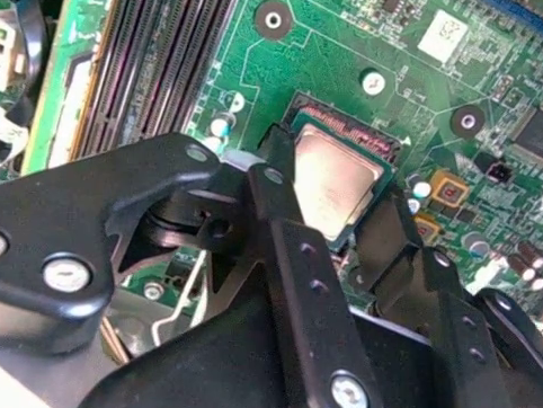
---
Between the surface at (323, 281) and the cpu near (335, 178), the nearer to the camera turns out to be the surface at (323, 281).
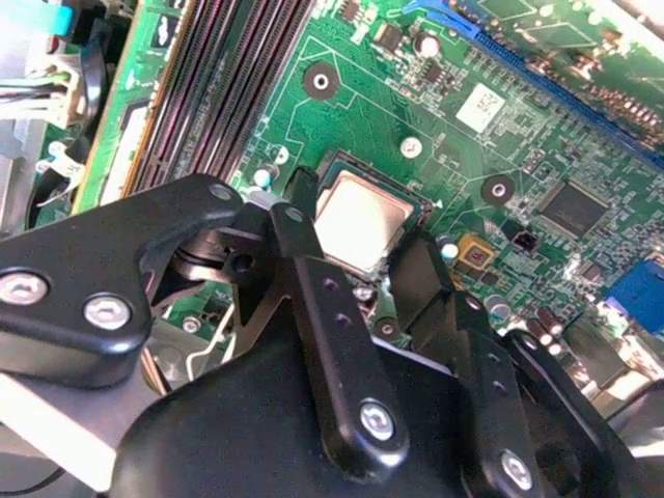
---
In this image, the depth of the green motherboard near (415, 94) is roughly 5.5 inches.
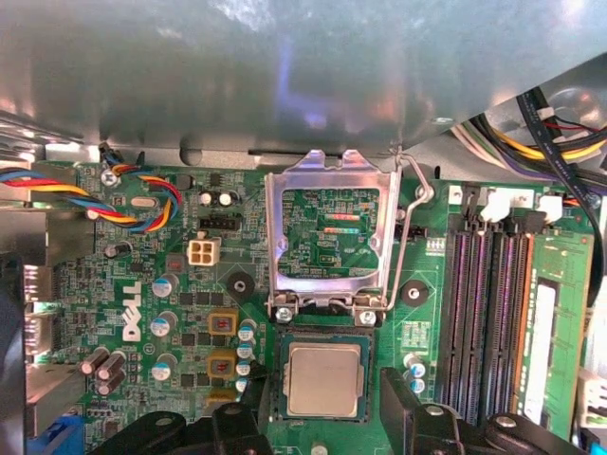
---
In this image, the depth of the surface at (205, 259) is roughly 5.9 inches.
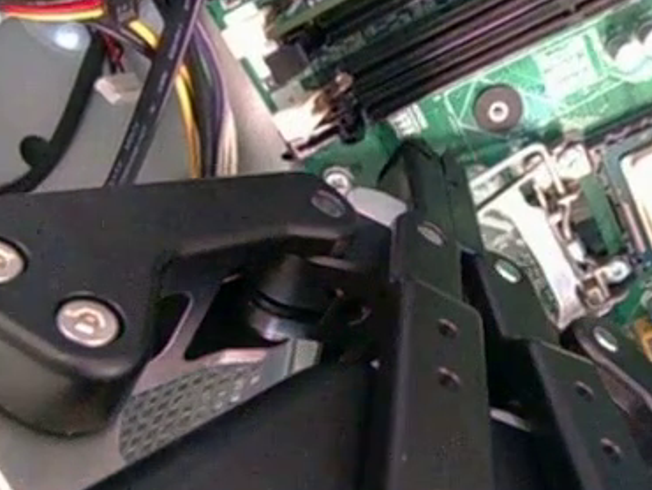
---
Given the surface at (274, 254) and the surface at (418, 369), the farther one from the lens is the surface at (274, 254).
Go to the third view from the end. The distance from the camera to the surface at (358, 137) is 5.8 inches.
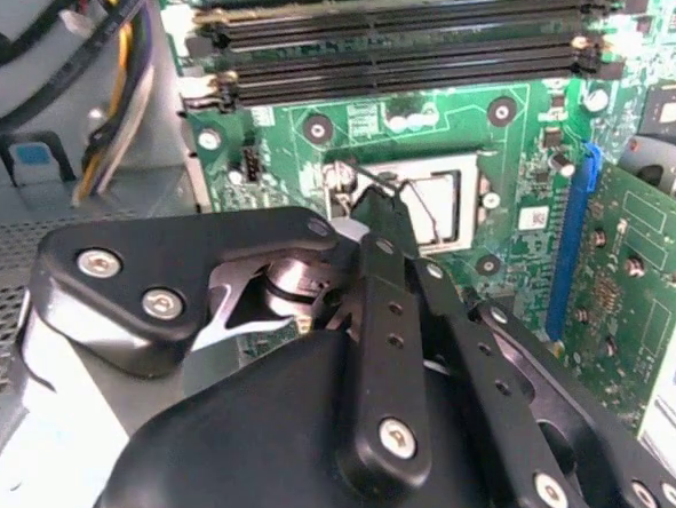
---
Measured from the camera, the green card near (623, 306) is 6.9 inches away.
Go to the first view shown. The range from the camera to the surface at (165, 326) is 8.1 inches.
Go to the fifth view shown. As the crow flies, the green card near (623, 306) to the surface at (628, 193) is 1.8 inches.
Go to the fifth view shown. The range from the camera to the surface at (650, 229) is 6.2 inches.
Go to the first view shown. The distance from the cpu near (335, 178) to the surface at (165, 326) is 4.3 inches.
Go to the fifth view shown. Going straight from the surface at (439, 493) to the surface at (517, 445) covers 0.6 inches.
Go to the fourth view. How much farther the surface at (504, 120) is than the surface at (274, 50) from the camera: 1.0 inches.
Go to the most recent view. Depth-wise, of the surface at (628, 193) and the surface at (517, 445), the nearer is the surface at (517, 445).
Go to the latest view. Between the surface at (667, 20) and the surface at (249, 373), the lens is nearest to the surface at (249, 373).
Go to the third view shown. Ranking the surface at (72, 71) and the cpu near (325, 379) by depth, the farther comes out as the cpu near (325, 379).
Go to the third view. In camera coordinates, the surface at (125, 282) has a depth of 6.4 inches.
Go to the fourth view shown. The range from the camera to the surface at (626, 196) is 6.7 inches.
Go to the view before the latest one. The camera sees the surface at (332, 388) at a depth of 3.3 inches.
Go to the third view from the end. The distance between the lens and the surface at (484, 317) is 6.4 inches.
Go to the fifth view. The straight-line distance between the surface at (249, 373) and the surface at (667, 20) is 7.9 inches.
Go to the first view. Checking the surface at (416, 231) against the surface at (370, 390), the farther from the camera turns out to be the surface at (416, 231).
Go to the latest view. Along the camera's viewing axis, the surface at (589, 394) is 4.0 inches out.
